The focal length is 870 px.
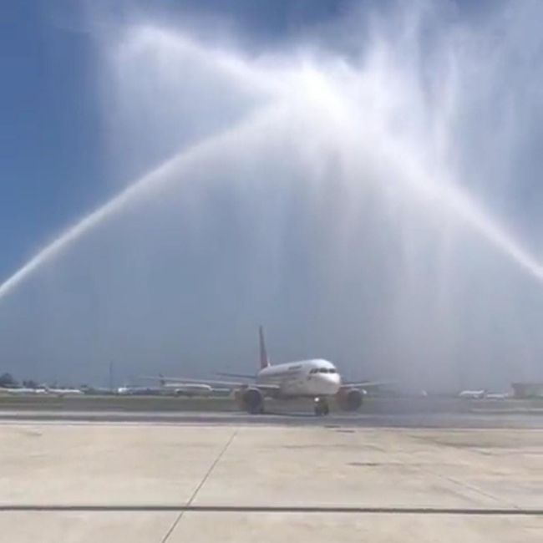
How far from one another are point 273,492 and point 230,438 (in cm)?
1510

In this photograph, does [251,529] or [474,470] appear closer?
[251,529]

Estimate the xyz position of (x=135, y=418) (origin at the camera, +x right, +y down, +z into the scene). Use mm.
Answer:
(-6792, 7378, 43656)

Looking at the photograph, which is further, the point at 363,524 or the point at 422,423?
the point at 422,423

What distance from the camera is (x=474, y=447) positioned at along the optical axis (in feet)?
81.6

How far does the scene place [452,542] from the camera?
918cm

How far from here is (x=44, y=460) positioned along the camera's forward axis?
19531mm

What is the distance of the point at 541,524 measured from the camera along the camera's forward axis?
34.4 ft

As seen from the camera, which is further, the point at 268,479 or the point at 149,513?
the point at 268,479

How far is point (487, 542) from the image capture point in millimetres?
9148

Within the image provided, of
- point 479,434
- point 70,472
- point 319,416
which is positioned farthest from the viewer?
point 319,416

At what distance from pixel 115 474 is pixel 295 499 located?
5073 millimetres

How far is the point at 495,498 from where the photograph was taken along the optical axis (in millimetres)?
12844

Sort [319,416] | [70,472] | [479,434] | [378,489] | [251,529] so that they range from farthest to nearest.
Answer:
1. [319,416]
2. [479,434]
3. [70,472]
4. [378,489]
5. [251,529]

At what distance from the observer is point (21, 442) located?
2592 cm

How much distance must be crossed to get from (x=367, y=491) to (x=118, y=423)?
26.8m

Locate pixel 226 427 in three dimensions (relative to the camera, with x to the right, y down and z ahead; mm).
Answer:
(-1826, 6367, 35656)

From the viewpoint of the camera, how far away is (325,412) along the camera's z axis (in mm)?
57812

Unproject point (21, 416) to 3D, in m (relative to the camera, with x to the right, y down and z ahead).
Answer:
(-13.42, 7.78, 46.81)

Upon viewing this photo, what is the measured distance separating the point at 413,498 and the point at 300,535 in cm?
360

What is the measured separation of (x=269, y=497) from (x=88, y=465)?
669cm

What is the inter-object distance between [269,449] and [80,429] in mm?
11923

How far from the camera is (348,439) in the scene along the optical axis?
92.9ft
